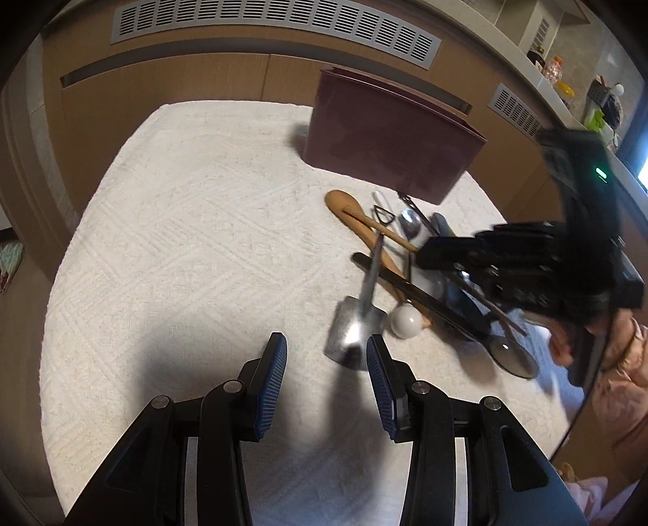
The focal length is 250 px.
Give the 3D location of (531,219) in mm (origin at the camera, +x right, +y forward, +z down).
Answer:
(717, 630, -185)

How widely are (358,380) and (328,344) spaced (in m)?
0.028

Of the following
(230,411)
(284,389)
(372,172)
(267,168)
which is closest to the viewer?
(230,411)

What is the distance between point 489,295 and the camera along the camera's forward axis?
136 millimetres

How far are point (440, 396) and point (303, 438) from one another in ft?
0.250

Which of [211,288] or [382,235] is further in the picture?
[382,235]

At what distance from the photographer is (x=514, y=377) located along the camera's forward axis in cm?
15.9

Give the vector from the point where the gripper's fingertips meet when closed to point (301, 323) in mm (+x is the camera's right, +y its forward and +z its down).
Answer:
(-14, 15, -5)

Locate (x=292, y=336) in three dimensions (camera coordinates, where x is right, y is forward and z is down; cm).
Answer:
(-1.9, 13.9, 3.6)

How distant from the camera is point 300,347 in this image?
137 millimetres

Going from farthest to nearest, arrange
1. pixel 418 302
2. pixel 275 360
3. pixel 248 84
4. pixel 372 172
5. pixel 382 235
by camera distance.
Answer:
pixel 248 84
pixel 372 172
pixel 382 235
pixel 418 302
pixel 275 360

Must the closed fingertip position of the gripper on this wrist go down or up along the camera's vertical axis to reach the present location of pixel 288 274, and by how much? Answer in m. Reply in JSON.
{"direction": "up", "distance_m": 0.034}

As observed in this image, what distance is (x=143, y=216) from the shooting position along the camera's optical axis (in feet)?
0.510

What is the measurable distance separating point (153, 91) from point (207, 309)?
434 mm

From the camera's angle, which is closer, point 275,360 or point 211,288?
point 275,360

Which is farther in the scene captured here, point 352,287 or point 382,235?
point 382,235

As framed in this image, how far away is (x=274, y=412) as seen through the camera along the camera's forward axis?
111 mm

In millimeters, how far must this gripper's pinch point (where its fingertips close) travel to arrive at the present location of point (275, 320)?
32

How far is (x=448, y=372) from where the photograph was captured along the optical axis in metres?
0.150

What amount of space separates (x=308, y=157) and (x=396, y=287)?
162 millimetres

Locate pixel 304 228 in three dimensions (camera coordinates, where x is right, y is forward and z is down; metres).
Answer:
(-0.015, 0.191, -0.035)

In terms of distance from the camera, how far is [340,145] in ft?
0.735

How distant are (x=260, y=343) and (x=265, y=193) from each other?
13.0 cm

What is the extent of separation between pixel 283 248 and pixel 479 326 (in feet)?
0.520

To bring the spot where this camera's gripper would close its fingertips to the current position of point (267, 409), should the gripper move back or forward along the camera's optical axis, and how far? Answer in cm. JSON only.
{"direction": "back", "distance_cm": 5.7}

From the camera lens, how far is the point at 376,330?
14.9cm

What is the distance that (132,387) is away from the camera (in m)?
0.093
